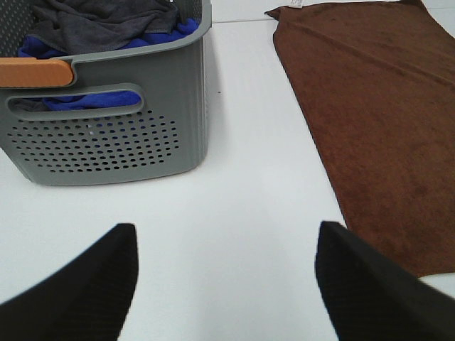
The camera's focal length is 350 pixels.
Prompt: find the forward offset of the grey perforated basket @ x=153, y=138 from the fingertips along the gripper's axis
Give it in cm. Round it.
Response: 27 cm

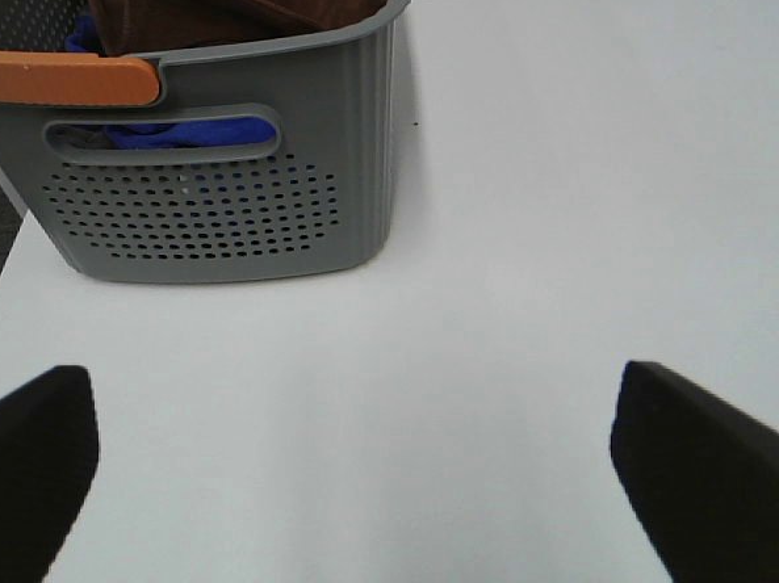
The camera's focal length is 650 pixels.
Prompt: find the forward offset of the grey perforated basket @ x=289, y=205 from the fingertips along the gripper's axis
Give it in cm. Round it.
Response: 28 cm

